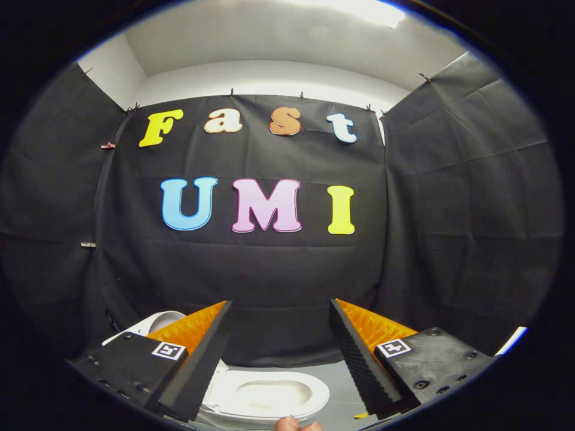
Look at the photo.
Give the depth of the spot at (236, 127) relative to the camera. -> 108.4 centimeters
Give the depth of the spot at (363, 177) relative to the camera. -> 115.2 centimeters
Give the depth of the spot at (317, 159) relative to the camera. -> 113.0 centimeters
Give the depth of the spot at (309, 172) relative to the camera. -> 110.4 centimeters
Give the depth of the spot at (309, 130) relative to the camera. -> 115.7 centimeters
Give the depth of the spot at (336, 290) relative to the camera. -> 101.4 centimeters
